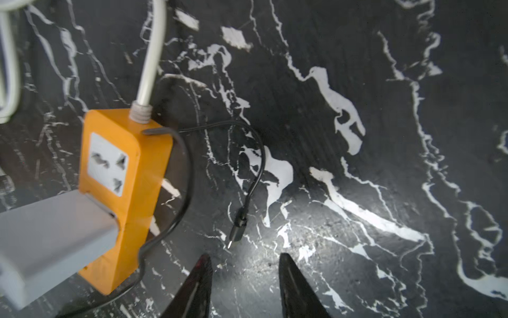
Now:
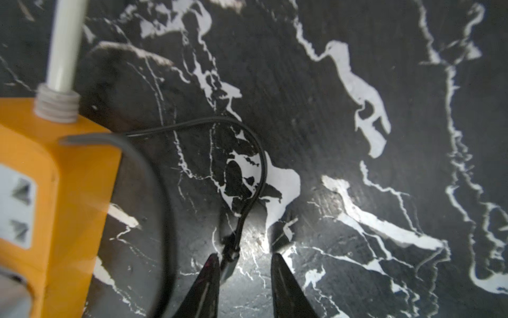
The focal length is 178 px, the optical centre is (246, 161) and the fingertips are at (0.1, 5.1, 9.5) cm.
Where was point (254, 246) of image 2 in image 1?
[258, 220]
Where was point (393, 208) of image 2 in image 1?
[372, 199]
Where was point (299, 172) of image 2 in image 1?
[292, 163]
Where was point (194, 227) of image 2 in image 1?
[215, 200]
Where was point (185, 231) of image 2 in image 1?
[210, 203]
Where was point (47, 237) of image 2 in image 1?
[130, 191]
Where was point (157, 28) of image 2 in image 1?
[198, 64]
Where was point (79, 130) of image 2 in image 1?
[151, 127]
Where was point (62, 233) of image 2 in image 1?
[136, 191]
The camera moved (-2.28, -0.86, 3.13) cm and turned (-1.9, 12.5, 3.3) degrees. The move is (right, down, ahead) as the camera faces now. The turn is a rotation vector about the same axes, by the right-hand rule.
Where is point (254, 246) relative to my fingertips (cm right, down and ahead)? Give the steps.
In image 1: (258, 220)
Lens distortion: small
With the camera's turn undone = (258, 220) rotated by (1.9, -12.5, -3.3) degrees = (222, 214)
Shift in x = 222 - 254 = -32 px
Pixels from centre = 222 - 246 = -24 px
Depth = (focal length × move right - pixels from centre × move ahead) / shift = (178 × (-2.28) - (-24) × 3.13) / (-32) = (-405.84 - (-75.12)) / (-32) = -330.72 / (-32) = 10.3 cm
Right of the camera ≈ 0.5 cm
Down from the camera ≈ 4.6 cm
From the fingertips = (right, down, depth) - fingertips = (0.5, 4.6, 10.3) - (0.1, 5.1, 9.5) = (0.4, -0.5, 0.8) cm
Would closing now pinch that exact spot? maybe
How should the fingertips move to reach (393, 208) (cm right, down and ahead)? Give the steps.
In image 1: (372, 199)
Lens distortion: small
With the camera's turn undone = (372, 199) rotated by (1.9, -12.5, -3.3) degrees = (322, 183)
Shift in x = 322 - 393 = -71 px
Pixels from centre = 322 - 246 = 76 px
Depth = (focal length × move right - pixels from centre × move ahead) / shift = (178 × (-2.28) - 76 × 3.13) / (-71) = (-405.84 - 237.88) / (-71) = -643.72 / (-71) = 9.1 cm
Right of the camera = (x - centre x) × depth / focal length = (393 - 246) × 9.1 / 178 = 7.5 cm
Down from the camera = (y - centre y) × depth / focal length = (208 - 161) × 9.1 / 178 = 2.4 cm
From the fingertips = (right, down, depth) - fingertips = (7.5, 2.4, 9.1) - (0.1, 5.1, 9.5) = (7.4, -2.7, -0.4) cm
Would closing now pinch that exact spot? no
